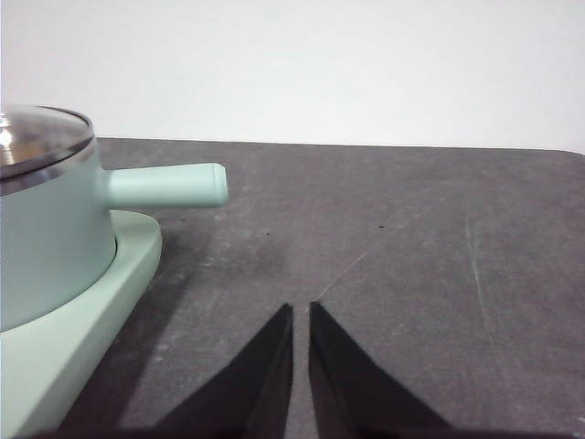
Operator: Looking from the camera, how much further away is the point at column 265, row 318 than the point at column 63, row 285?
A: 7.4 cm
B: 11.6 cm
Robot: A
Operator: please estimate depth for the steamer at column 46, row 230
A: 23.3 cm
B: 13.7 cm
C: 8.1 cm
D: 4.7 cm
Robot: A
Operator: Which object has the greater depth, the point at column 282, row 216 or the point at column 132, row 116?
A: the point at column 282, row 216
B: the point at column 132, row 116
Robot: B
Operator: how far is it the point at column 69, row 159 to the steamer at column 46, row 230
A: 4.3 cm
B: 2.2 cm
C: 8.2 cm
D: 15.7 cm
Robot: A
Operator: what's the real distance the point at column 132, row 116 to the point at column 479, row 244
A: 59.1 cm
B: 121.3 cm
Robot: A
Operator: Find the distance between the point at column 69, row 159 and the camera.
A: 46.4 cm
B: 24.2 cm
Robot: B
Operator: Relative to the camera, is the point at column 121, row 26 nearer than the point at column 479, row 244?
A: Yes
B: No
Robot: B
